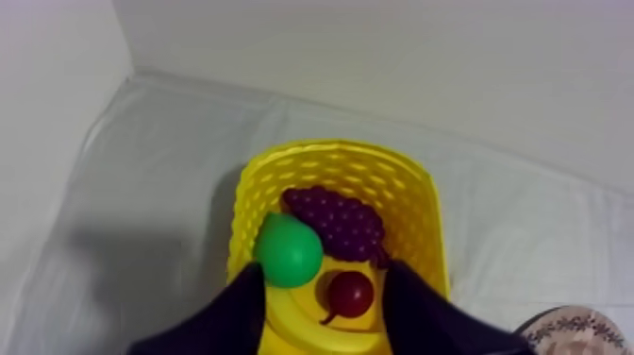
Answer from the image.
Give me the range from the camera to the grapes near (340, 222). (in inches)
roughly 15.5 in
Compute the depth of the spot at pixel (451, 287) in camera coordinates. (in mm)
roughly 422 mm
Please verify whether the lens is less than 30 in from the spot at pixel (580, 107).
yes
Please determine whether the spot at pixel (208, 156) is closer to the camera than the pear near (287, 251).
no
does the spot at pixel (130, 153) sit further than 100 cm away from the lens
no
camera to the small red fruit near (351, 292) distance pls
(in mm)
roughly 365 mm
